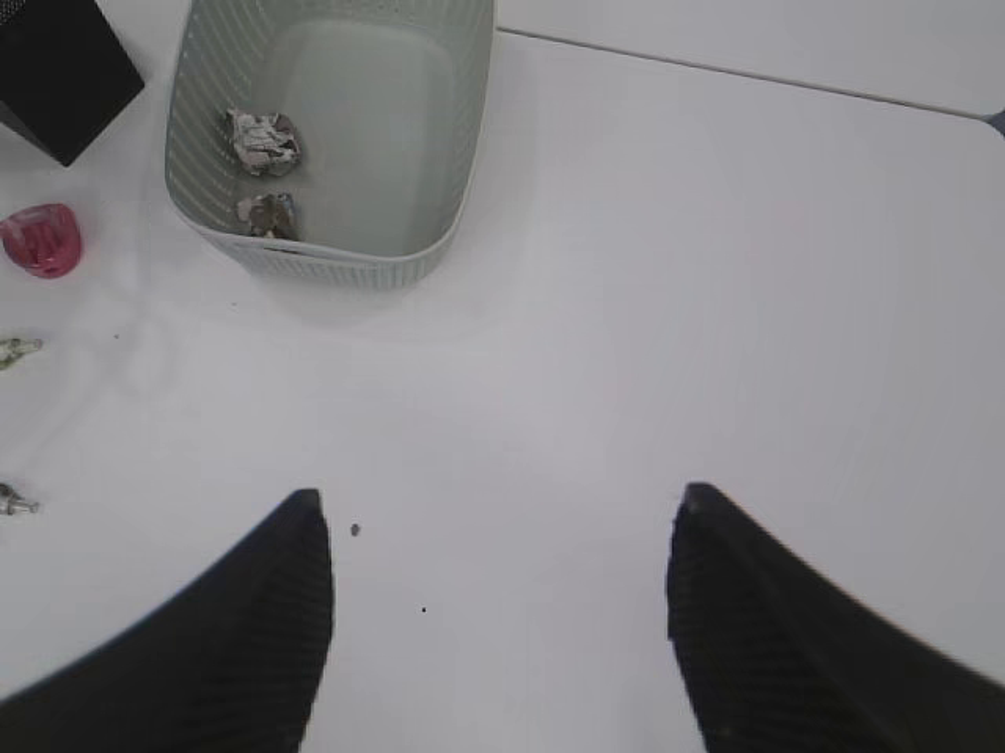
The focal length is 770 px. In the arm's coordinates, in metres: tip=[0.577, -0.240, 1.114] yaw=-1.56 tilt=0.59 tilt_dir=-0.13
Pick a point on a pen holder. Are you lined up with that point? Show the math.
Pen holder: at (54, 65)
Spot straight below the gripper: (433, 480)
Gap right in the picture ≈ -0.202 m
Gap up in the picture ≈ 0.219 m
Picture right, in the arm's axes = (cos(yaw), sin(yaw)) = (cos(-1.56), sin(-1.56)) = (0.011, -1.000)
Picture up, in the arm's axes = (-sin(yaw), cos(yaw)) = (1.000, 0.011)
Move = gap right × picture right + gap up × picture up = -0.202 × (0.011, -1.000) + 0.219 × (1.000, 0.011) = (0.217, 0.204) m
Goal = tip + move = (0.577, -0.240) + (0.217, 0.204) = (0.794, -0.036) m
Length of the move = √(0.217² + 0.204²) = 0.298 m
Lined up (within 0.02 m)? 0.298 ≥ 0.02, so no
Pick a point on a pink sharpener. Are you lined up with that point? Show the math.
Pink sharpener: at (41, 239)
Spot straight below the gripper: (433, 480)
Gap right in the picture ≈ -0.222 m
Gap up in the picture ≈ 0.138 m
Picture right, in the arm's axes = (cos(yaw), sin(yaw)) = (cos(-1.56), sin(-1.56)) = (0.011, -1.000)
Picture up, in the arm's axes = (-sin(yaw), cos(yaw)) = (1.000, 0.011)
Move = gap right × picture right + gap up × picture up = -0.222 × (0.011, -1.000) + 0.138 × (1.000, 0.011) = (0.136, 0.224) m
Goal = tip + move = (0.577, -0.240) + (0.136, 0.224) = (0.713, -0.016) m
Length of the move = √(0.136² + 0.224²) = 0.262 m
Lined up (within 0.02 m)? 0.262 ≥ 0.02, so no
